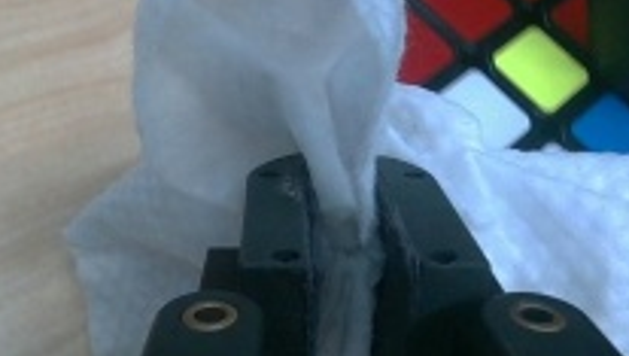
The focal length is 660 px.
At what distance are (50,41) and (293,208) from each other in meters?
0.12

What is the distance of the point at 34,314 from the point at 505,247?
9.9 cm

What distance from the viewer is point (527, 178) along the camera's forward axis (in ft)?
0.30

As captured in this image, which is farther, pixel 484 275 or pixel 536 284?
pixel 536 284

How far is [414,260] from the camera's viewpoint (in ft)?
0.24

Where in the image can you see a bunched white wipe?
(268, 41)

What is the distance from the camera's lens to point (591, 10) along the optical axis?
0.12 metres

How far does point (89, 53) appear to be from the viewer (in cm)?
17.1

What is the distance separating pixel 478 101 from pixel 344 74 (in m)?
0.04

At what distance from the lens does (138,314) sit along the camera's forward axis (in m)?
0.13

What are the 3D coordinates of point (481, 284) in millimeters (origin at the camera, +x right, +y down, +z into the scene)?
(18, 11, 71)

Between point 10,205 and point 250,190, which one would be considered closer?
point 250,190

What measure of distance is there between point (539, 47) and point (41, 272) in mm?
113

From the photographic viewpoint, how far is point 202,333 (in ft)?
0.21

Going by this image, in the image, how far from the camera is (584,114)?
121mm

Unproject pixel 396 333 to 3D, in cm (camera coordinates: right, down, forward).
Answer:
(0.9, 1.7, 7.4)

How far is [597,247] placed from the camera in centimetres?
8.7

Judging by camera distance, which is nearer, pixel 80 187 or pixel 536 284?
pixel 536 284
